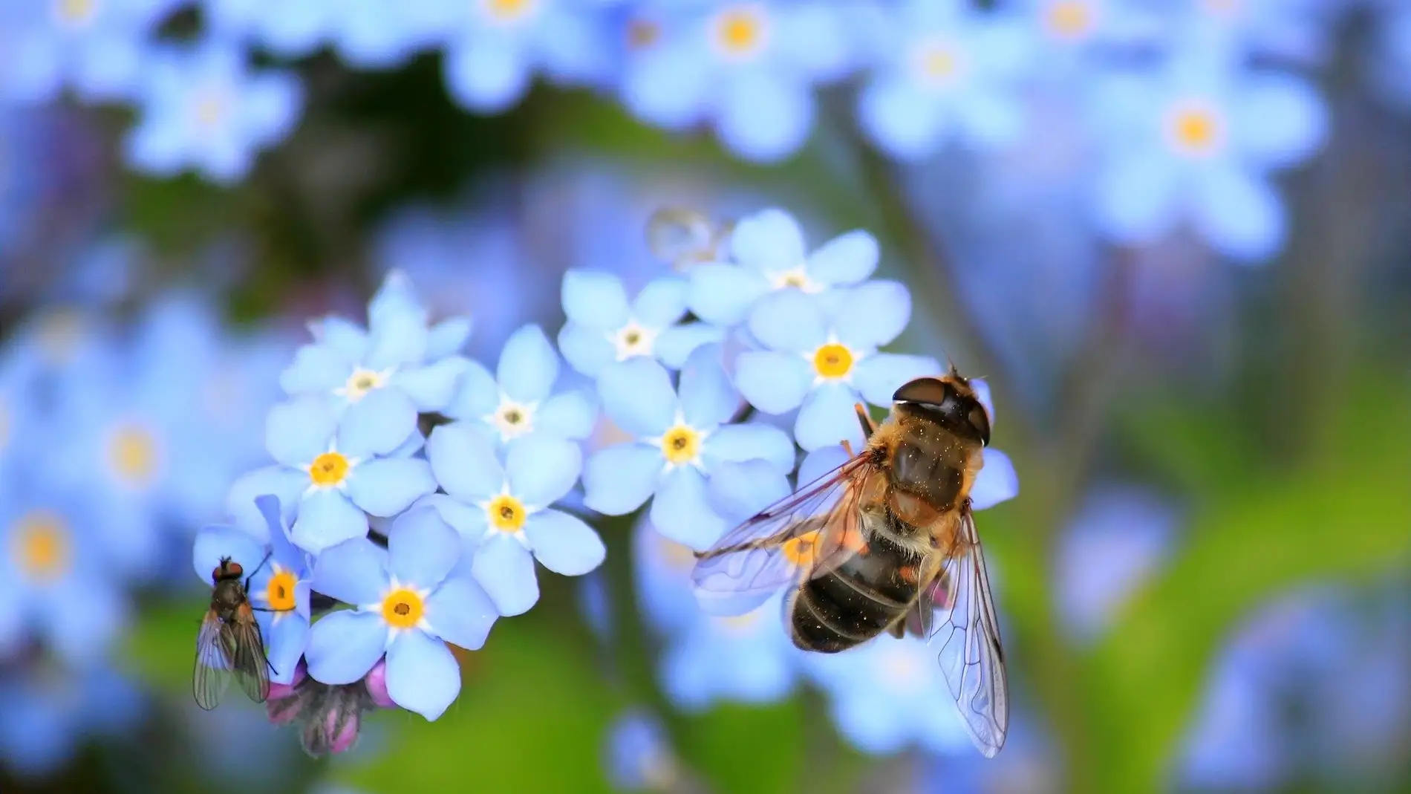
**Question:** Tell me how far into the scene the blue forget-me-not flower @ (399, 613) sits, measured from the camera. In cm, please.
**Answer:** 8.8 centimetres

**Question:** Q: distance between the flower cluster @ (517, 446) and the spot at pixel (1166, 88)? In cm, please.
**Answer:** 5.5 centimetres

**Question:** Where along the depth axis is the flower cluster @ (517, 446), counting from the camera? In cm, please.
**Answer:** 9.1 centimetres

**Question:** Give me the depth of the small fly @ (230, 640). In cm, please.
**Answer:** 8.9 centimetres

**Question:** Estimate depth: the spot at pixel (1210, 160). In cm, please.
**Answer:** 12.8 centimetres

